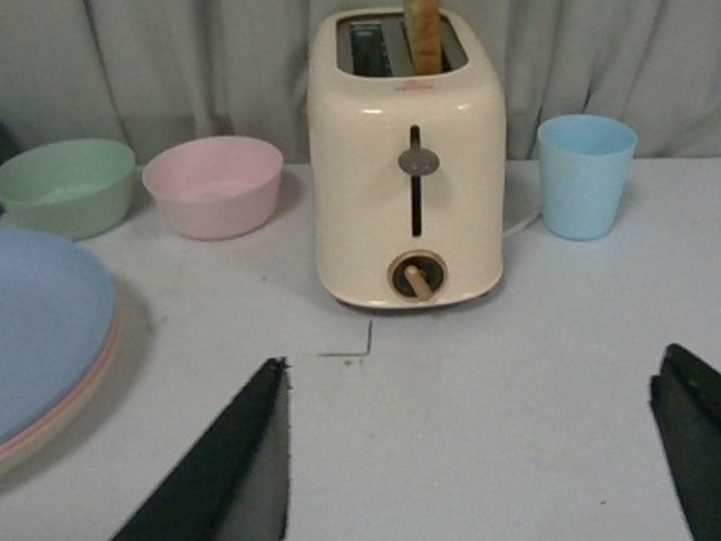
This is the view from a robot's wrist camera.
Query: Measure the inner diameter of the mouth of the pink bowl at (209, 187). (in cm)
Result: 11.3 cm
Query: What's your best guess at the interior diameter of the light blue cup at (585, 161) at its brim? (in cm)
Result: 6.8 cm
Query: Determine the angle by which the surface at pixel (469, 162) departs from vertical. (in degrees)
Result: 5°
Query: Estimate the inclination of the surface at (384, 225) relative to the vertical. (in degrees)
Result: 1°
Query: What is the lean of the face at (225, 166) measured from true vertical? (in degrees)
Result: 26°
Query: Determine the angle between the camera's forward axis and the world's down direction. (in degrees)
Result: 55°
